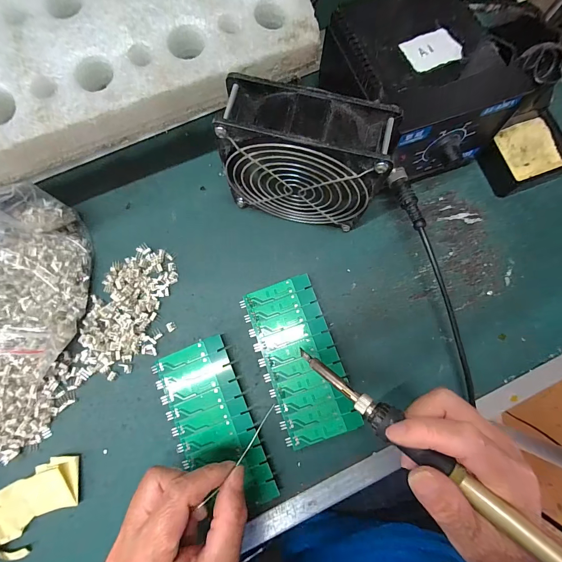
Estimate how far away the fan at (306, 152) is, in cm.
24.9
